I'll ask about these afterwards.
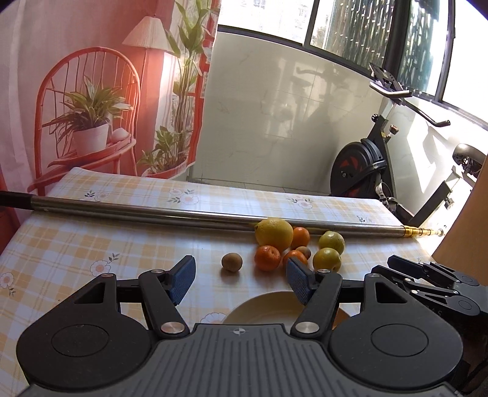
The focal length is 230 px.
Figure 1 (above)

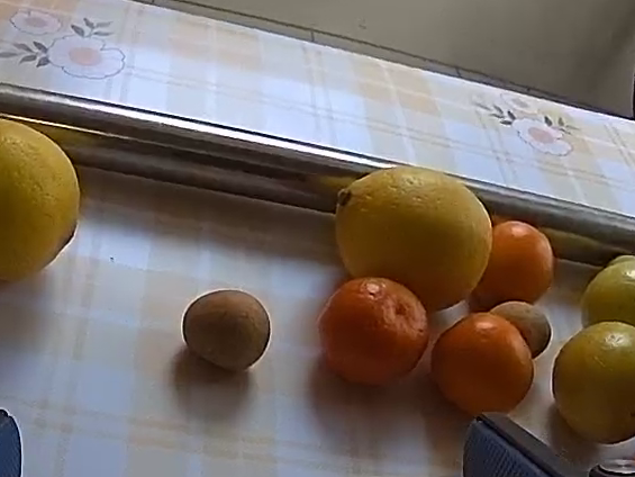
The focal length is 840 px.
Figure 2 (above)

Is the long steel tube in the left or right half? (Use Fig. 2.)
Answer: left
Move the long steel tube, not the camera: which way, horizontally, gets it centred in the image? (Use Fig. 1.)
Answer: left
